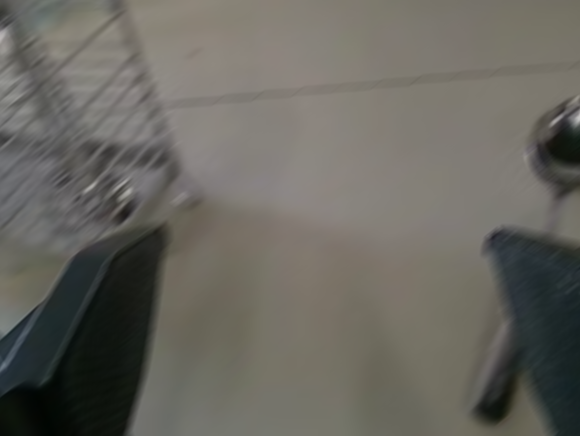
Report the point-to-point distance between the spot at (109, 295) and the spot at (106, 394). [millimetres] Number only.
14
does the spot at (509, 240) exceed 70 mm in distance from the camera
yes
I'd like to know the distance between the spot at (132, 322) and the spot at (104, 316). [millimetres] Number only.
11
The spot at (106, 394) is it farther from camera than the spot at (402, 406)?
no
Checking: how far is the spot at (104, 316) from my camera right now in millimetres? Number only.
67
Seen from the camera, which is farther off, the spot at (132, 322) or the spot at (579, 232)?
spot at (579, 232)
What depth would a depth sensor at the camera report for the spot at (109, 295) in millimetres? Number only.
69
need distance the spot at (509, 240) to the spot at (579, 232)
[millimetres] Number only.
132
